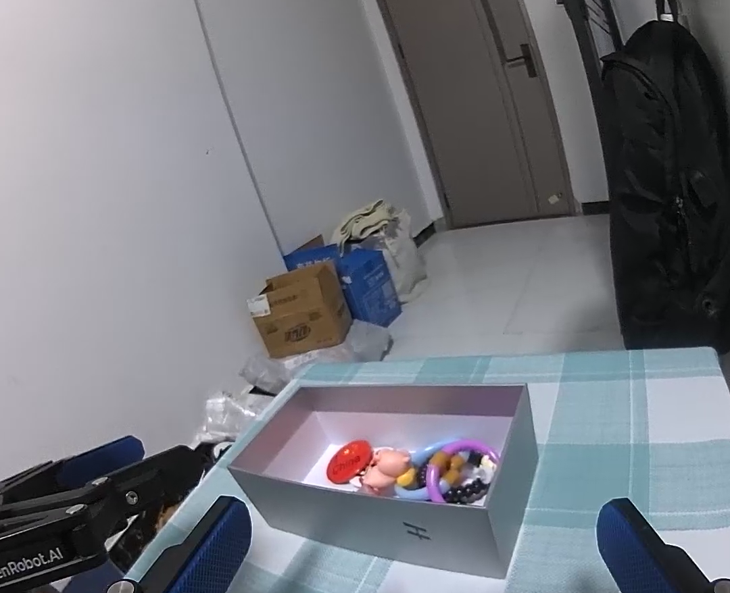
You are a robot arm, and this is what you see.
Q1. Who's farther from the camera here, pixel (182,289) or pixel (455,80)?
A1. pixel (455,80)

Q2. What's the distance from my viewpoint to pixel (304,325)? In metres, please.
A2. 1.27 meters

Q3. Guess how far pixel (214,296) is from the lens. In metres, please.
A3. 1.26 meters

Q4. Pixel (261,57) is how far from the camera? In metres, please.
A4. 1.49 meters

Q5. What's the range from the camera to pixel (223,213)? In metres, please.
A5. 1.32 meters

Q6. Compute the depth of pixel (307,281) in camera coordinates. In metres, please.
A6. 1.22 meters

